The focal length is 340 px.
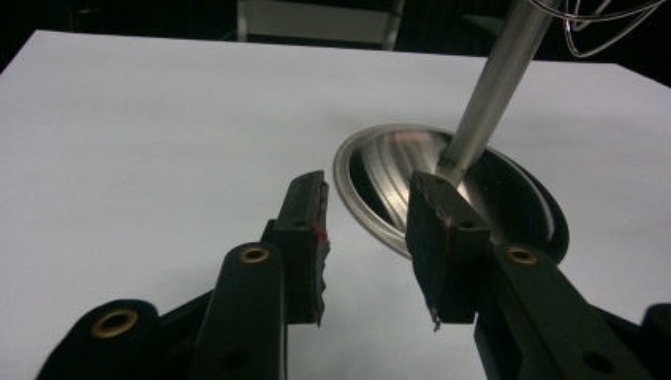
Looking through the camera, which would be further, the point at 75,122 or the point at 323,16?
the point at 323,16

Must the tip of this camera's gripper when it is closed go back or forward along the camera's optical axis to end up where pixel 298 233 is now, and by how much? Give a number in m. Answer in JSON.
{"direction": "back", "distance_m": 0.038}

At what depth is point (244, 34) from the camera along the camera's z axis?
1.51 m

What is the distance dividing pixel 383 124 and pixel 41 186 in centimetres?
21.9

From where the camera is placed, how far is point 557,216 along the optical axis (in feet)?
0.70

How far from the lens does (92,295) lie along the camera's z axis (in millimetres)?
129

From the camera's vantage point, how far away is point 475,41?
1799mm

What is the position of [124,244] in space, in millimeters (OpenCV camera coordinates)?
(-92, 23, 149)

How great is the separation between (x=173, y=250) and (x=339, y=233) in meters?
0.08

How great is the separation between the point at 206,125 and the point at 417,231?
0.18m

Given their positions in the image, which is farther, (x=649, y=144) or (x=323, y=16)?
(x=323, y=16)

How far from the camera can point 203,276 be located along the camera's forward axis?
0.471ft

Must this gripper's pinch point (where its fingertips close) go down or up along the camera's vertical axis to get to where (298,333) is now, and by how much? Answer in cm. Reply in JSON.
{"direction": "down", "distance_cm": 5.3}

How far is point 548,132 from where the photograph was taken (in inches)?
12.61

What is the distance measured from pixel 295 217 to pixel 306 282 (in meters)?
0.01

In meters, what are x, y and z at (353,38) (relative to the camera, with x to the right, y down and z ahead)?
(0.090, -0.753, 1.698)

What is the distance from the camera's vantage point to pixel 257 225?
171 millimetres

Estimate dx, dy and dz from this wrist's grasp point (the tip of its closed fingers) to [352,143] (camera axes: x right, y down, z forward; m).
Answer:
(0.002, -0.035, 0.128)

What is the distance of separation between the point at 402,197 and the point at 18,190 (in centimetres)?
19.4

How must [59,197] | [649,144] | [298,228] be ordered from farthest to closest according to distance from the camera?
[649,144]
[59,197]
[298,228]

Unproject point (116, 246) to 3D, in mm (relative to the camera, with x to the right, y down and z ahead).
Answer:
(-95, 24, 148)

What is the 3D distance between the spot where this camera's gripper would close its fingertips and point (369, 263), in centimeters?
6.2

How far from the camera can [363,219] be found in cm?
18.3

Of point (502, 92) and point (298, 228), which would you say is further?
point (502, 92)

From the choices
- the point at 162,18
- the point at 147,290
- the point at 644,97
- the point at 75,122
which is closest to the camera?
the point at 147,290

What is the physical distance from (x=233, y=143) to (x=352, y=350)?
148 millimetres

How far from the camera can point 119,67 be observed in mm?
276
